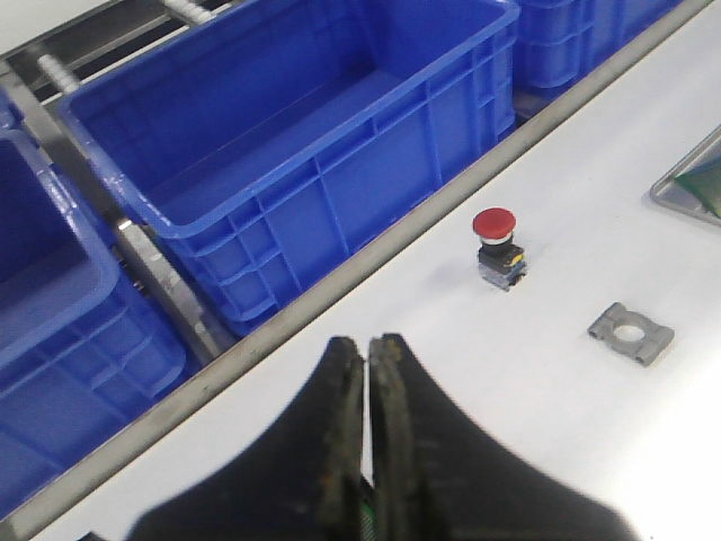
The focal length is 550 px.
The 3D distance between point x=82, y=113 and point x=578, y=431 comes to 608 mm.
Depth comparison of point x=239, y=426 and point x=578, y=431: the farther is point x=239, y=426.
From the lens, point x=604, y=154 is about 638 mm away.
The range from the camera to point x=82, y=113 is 642 mm.
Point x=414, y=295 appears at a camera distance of 567 mm.
